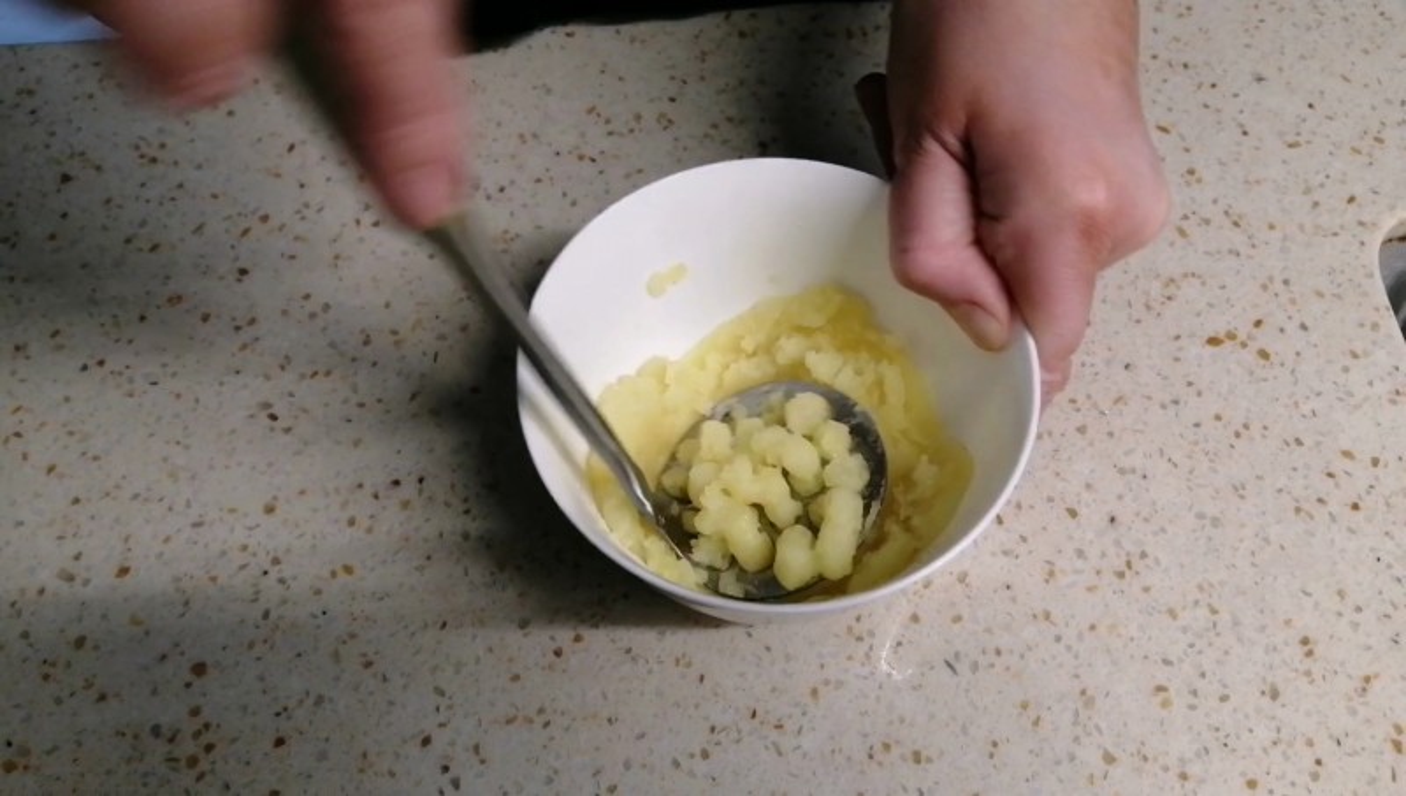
**How far away from the viewer does the white ceramic bowl sit?**
approximately 47.6 cm

**Give the 3D distance separating the white ceramic bowl located at (x=724, y=282) and pixel (x=1278, y=612).**
approximately 18.1 cm

**In this picture, how far from the camera is pixel (x=1278, y=612)?**
approximately 43.4 cm

**Could you estimate how far pixel (x=1203, y=455) is from the camera?**
approximately 45.8 cm

**What's the distance to pixel (x=867, y=390) from the camera position?**
approximately 46.6 cm

**In this photo, does pixel (x=1355, y=71) lie less than 28 cm from the point the shot was taken from?**
nope

**How far is it from pixel (x=867, y=390) over to pixel (x=1203, y=455)?**
approximately 9.7 cm

